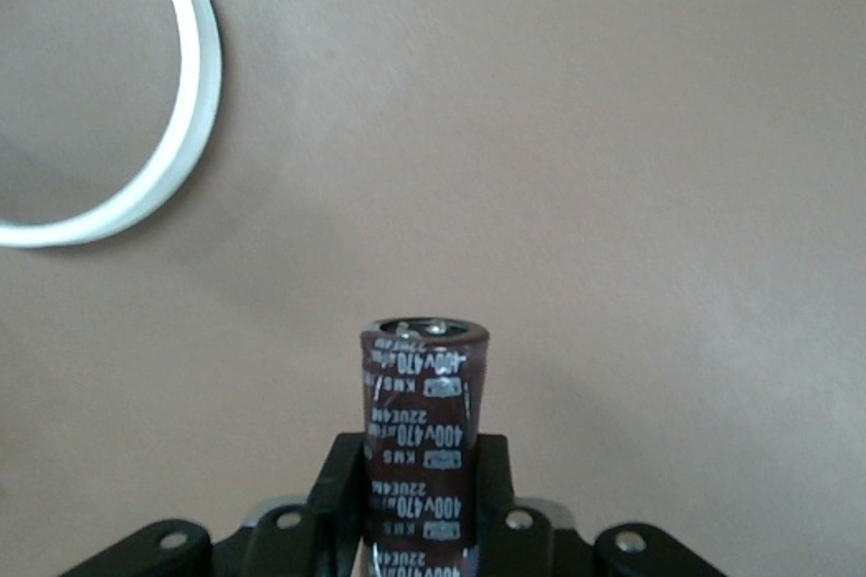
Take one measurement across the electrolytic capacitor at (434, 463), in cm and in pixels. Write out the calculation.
Physical span ≈ 2.4 cm
Edges: (366, 463), (473, 463)
Apparent span = 473 - 366 = 107 px
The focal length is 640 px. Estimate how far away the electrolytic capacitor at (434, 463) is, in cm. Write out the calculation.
Distance = focal length · physical span / apparent span = 640 · 2.4 / 107 = 14.4 cm
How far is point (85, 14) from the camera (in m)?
0.290
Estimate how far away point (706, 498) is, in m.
0.298
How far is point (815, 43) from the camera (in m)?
0.282
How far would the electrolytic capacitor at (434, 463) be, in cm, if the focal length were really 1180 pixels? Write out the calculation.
Distance = focal length · physical span / apparent span = 1180 · 2.4 / 107 = 26.5 cm
